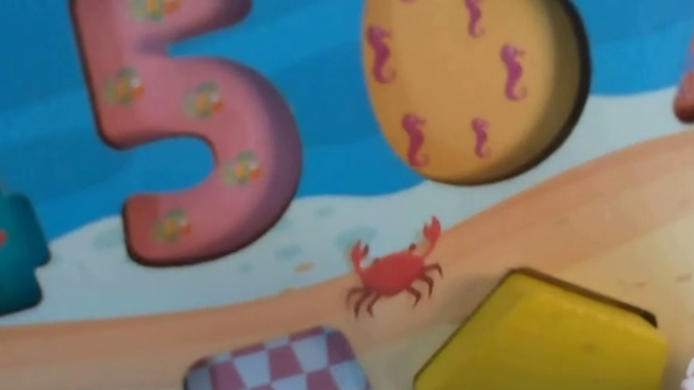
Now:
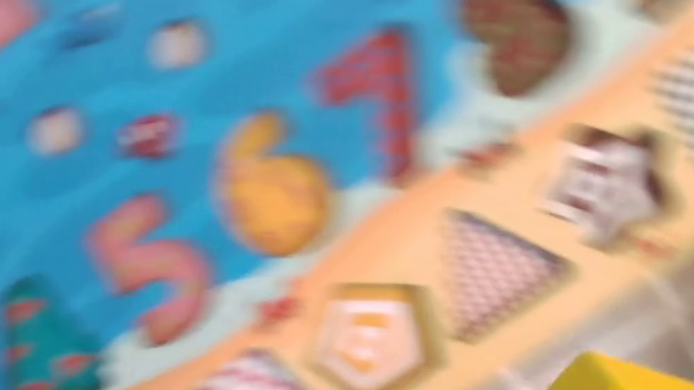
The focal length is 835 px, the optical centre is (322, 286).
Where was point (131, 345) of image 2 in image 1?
[95, 245]
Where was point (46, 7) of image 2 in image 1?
out of view
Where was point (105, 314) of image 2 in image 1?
[63, 172]
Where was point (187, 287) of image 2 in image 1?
[237, 174]
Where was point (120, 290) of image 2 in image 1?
[106, 135]
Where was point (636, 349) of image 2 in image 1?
out of view
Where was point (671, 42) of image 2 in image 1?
out of view
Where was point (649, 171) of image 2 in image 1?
out of view
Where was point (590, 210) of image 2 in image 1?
out of view
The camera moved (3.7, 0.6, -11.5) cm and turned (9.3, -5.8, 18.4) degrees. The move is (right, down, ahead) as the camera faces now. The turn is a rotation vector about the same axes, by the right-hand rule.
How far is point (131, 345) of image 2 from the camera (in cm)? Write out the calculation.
Match in image 1: (95, 245)
Lens distortion: small
Without the rotation = (95, 245) rotated by (-9.3, 5.8, -18.4) degrees = (201, 438)
Parallax in y = 438 - 345 = 93 px
Pixels from centre = 438 - 286 = 152 px
Depth = (focal length * move down - pixels from centre * move ahead) / parallax = (835 * 0.6 - 152 * (-11.5)) / 93 = (501 - (-1748)) / 93 = 2249 / 93 = 24.2 cm
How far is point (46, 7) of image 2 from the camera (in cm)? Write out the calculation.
Match in image 1: out of view, so can't triangulate
Estimated depth: about 23.2 cm
